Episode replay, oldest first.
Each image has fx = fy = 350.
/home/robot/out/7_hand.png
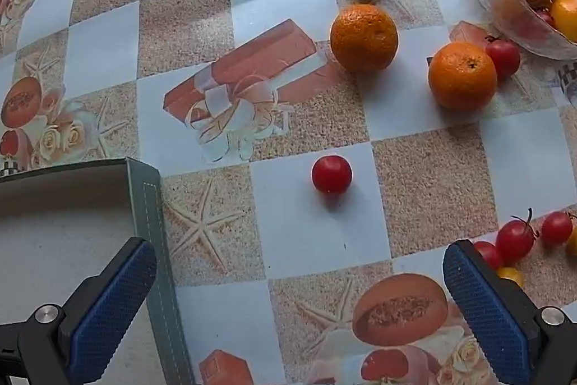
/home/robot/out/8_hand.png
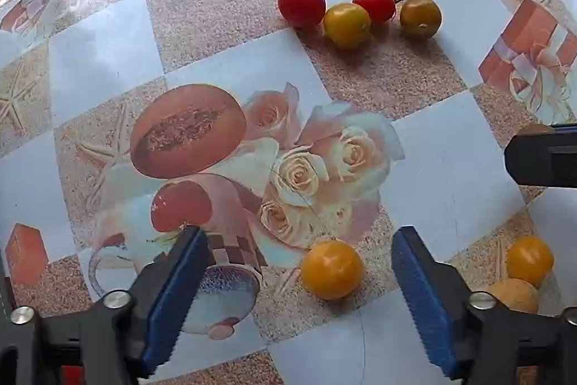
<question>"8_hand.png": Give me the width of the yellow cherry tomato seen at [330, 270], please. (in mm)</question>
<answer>Approx. 23 millimetres.</answer>
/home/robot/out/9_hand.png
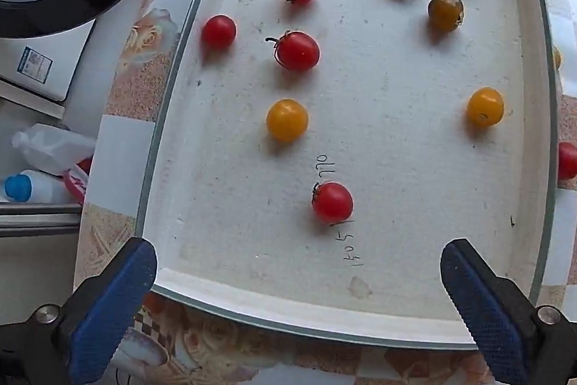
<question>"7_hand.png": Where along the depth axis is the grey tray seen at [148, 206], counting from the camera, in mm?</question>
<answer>Approx. 164 millimetres.</answer>
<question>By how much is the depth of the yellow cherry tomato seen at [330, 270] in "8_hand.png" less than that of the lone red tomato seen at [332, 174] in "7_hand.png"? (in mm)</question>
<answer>54 millimetres.</answer>
